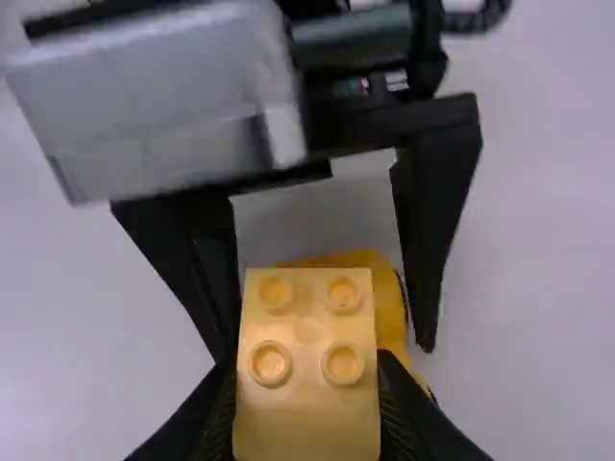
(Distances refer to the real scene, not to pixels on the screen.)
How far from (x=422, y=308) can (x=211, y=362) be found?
0.308 ft

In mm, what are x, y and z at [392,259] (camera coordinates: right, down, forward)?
(40, 12, 182)

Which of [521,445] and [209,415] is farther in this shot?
[521,445]

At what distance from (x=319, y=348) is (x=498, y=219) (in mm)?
140

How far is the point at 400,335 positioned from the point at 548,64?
9.05 inches

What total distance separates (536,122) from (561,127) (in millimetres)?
13

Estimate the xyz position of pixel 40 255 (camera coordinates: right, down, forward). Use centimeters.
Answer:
(-14.8, 1.2, 20.5)

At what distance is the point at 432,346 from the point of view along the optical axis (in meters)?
0.14

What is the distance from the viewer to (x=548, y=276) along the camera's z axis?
0.17 metres

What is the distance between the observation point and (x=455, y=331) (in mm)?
161

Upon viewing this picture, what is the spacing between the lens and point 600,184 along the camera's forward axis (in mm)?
191

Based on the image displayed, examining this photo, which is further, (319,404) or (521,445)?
(521,445)

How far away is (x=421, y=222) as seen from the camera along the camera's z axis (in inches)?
4.67

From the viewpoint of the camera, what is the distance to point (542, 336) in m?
0.16

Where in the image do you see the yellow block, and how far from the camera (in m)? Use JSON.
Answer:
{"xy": [307, 327], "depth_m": 0.090}

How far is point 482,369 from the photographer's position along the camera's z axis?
15.2 centimetres

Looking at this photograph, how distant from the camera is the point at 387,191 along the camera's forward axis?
0.667 feet

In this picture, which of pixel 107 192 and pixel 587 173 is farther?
pixel 587 173
